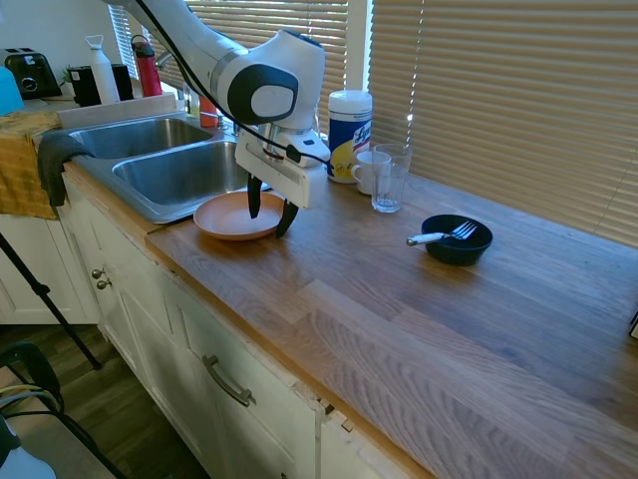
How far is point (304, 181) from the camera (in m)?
0.622
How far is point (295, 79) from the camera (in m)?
0.547
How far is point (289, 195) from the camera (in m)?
0.665
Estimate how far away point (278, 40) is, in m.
0.538
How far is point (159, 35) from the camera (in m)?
0.516
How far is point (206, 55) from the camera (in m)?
0.541
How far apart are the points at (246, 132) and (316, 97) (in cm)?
15.8
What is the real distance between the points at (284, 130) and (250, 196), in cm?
18.4
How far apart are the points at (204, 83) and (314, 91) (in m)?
0.158
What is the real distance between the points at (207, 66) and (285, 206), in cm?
25.4
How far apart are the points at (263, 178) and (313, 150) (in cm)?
12.3
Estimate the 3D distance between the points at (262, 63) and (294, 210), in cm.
25.8
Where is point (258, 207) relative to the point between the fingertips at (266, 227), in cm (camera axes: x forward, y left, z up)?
0.7, 1.7, 3.9
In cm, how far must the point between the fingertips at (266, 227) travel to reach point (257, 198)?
5.8
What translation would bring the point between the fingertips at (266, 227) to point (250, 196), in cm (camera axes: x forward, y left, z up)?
-1.2, 2.9, 5.9
